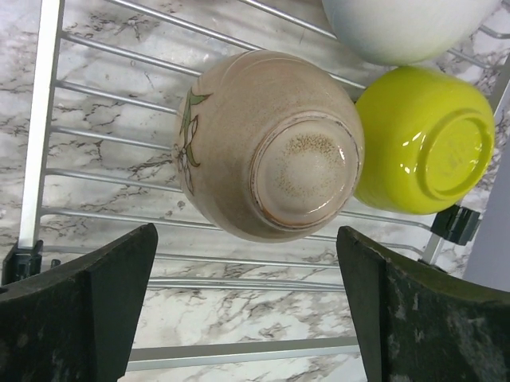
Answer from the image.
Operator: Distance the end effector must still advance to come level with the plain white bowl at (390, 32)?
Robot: 9.8 cm
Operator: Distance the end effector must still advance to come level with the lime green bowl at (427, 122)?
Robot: 7.2 cm
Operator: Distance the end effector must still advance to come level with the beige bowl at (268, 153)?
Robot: 2.3 cm
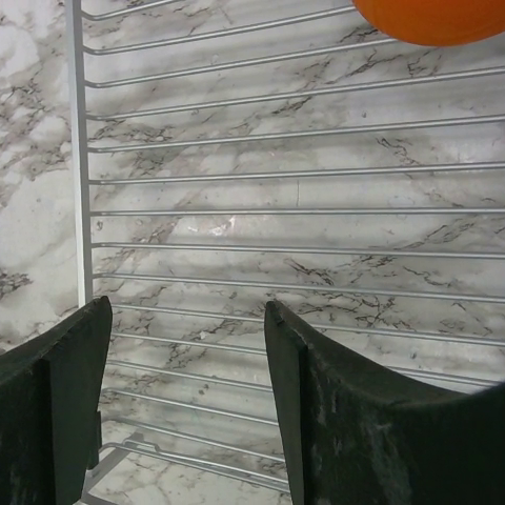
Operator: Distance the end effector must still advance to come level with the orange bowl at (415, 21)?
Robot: 13.7 cm
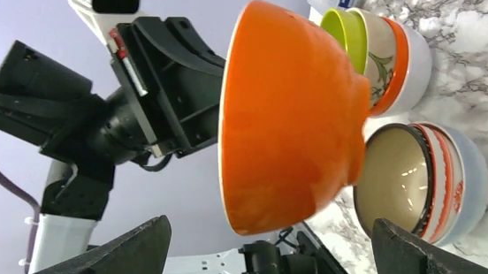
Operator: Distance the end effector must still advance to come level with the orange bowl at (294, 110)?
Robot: 2.5 cm
